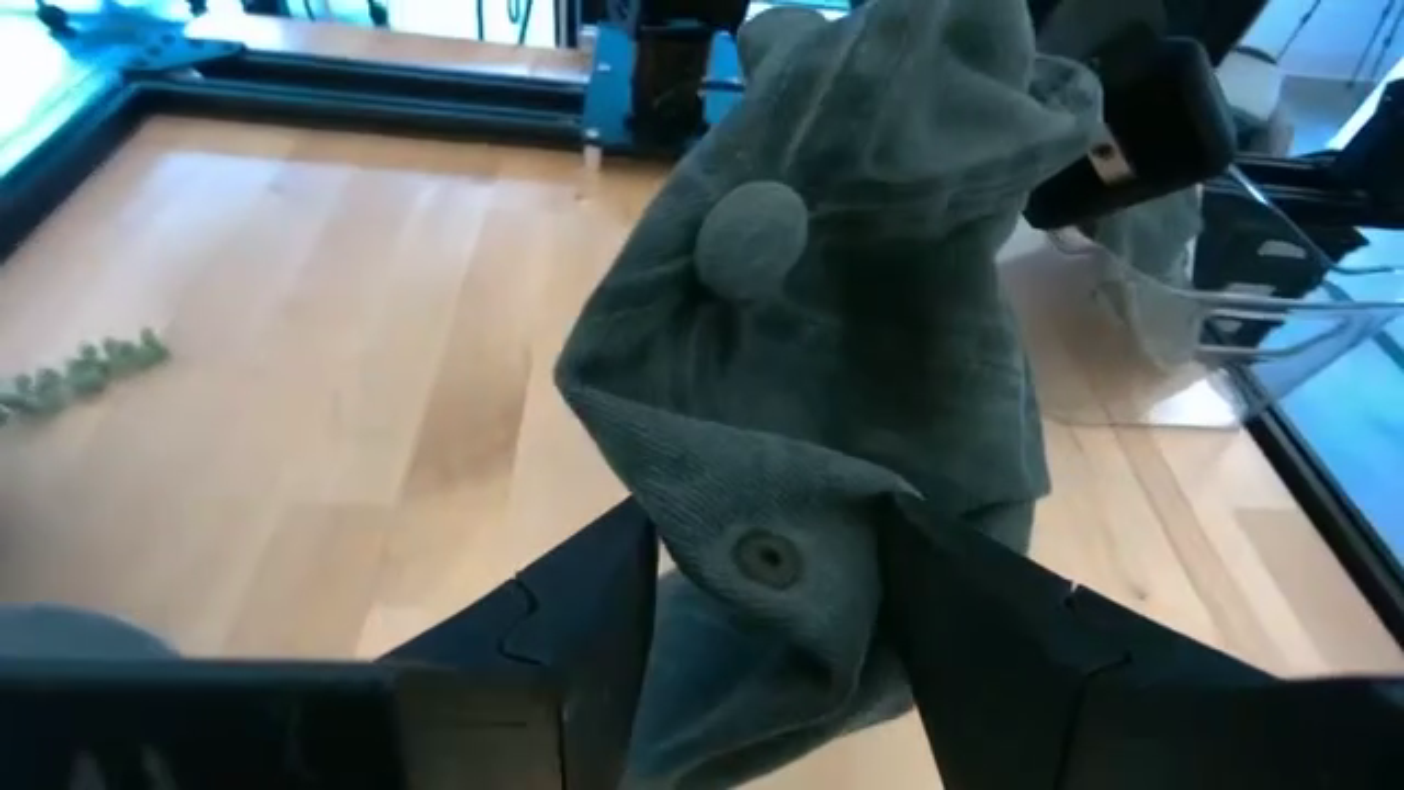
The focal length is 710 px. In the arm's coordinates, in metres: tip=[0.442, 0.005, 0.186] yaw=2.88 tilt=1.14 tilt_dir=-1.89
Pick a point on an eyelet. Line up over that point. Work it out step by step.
Eyelet: at (764, 556)
Going straight down, the gripper lands at: (774, 525)
Gap right in the image ~ -0.003 m
Gap up in the image ~ -0.011 m
Image right, in the arm's axes = (cos(yaw), sin(yaw)) = (cos(2.88), sin(2.88)) = (-0.966, 0.259)
Image up, in the arm's axes = (-sin(yaw), cos(yaw)) = (-0.259, -0.966)
Move = gap right * image right + gap up * image up = -0.003 * (-0.966, 0.259) + (-0.011) * (-0.259, -0.966) = (0.006, 0.010) m
New position = tip + move = (0.442, 0.005) + (0.006, 0.010) = (0.448, 0.015) m
Length of the move = sqrt(0.006**2 + 0.010**2) = 0.012 m
Lined up already (within 0.02 m)? 0.012 < 0.02, so yes
